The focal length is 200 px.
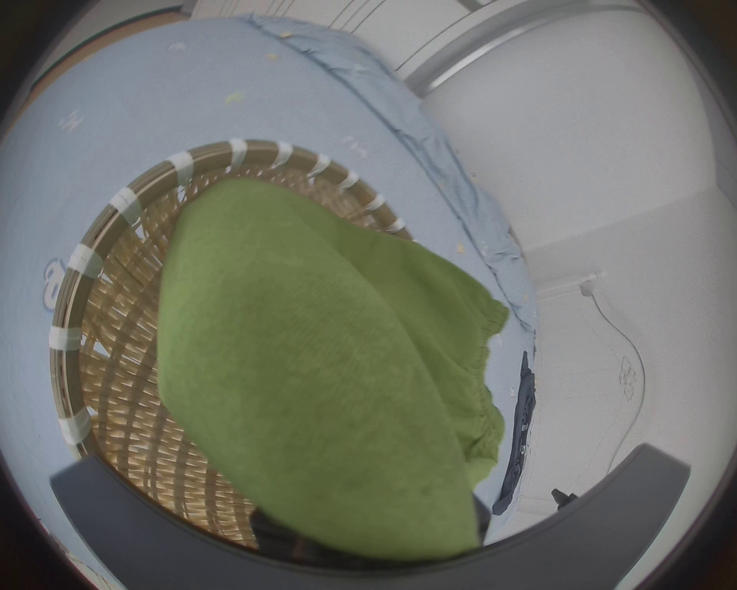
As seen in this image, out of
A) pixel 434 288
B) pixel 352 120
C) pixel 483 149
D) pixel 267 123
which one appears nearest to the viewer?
pixel 434 288

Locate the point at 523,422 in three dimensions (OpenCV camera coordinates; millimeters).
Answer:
(647, 530, 610)

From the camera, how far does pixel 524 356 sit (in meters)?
0.74

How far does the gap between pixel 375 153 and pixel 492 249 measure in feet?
1.57

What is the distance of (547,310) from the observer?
106.0 centimetres

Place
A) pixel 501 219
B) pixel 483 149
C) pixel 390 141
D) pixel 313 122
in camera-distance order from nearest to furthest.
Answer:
1. pixel 313 122
2. pixel 390 141
3. pixel 501 219
4. pixel 483 149

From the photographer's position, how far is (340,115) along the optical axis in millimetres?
293

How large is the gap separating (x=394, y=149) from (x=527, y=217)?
156.0 cm

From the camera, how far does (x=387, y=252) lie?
161mm

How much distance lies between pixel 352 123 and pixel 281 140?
192mm

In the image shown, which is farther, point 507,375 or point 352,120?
point 507,375

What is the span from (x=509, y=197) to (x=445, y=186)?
1233 millimetres

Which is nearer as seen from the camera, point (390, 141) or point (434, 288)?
point (434, 288)

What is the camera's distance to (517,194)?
3.891ft

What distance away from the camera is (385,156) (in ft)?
1.14

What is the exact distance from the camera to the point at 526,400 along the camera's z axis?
685mm

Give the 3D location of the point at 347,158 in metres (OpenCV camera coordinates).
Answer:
(-0.032, -0.212, 0.270)

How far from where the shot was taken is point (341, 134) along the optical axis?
27.8cm

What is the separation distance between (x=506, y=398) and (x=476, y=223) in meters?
0.55

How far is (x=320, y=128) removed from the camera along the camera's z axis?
250 millimetres

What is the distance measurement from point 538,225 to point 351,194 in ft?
6.21

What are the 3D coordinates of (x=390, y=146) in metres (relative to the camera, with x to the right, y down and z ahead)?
(0.048, -0.329, 0.374)
